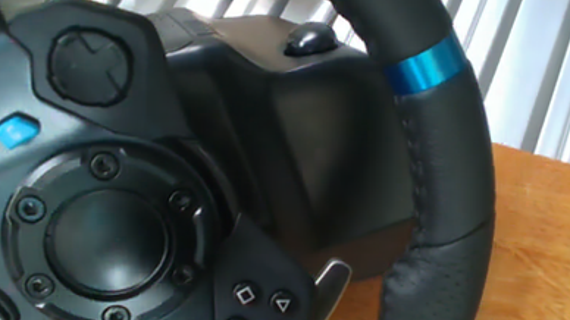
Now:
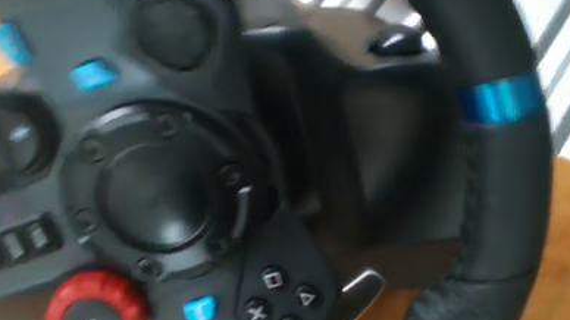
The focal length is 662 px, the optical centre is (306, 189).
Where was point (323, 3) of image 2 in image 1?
[226, 14]
